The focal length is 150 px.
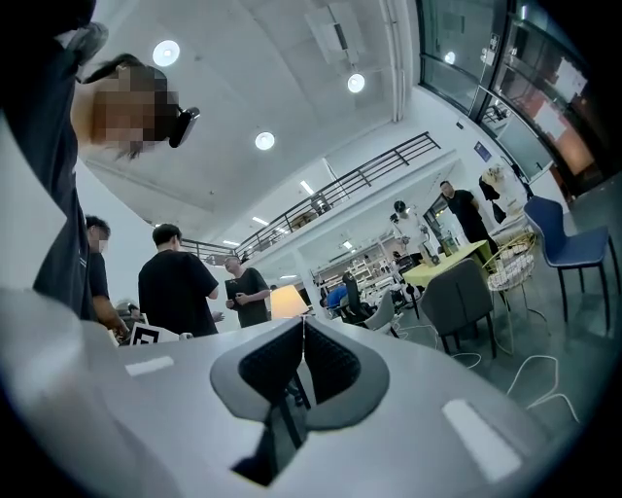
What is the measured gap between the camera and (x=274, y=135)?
3.88 meters

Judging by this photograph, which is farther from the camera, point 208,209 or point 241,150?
point 208,209

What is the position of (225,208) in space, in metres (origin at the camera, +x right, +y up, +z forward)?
(-3.208, 1.341, 5.189)

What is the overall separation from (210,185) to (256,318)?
4808 mm

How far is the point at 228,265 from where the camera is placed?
5.215ft

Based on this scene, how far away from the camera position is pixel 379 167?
3.98 m

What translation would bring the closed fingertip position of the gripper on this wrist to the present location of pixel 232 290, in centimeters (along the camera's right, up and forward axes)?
(-84.0, -48.1, 138.6)

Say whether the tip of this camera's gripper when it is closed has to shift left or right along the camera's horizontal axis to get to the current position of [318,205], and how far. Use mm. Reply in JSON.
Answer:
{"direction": "right", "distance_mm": 331}

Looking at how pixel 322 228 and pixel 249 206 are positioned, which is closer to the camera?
pixel 322 228

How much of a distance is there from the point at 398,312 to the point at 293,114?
5738 mm

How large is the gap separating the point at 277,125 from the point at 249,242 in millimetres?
4025

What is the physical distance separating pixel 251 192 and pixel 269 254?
2533mm

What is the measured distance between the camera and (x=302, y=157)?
478.8 centimetres

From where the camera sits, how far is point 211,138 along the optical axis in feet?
10.32

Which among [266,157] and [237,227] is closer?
[266,157]

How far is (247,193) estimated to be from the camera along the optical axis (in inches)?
198.18

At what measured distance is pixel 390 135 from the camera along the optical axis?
405.2cm

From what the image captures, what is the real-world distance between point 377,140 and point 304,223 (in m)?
3.92

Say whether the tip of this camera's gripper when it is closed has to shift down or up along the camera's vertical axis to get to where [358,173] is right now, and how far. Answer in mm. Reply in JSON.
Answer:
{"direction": "up", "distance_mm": 2238}

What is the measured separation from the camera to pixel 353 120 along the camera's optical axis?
409.9 centimetres

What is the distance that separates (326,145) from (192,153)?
436.9 cm

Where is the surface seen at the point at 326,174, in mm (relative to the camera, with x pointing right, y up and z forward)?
(703, 2674, 5372)

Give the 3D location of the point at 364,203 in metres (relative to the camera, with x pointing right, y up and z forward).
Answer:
(1.550, 1.069, 3.755)

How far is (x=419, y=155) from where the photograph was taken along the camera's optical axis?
3.47 m

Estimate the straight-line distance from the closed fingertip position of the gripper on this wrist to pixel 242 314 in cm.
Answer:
167.2
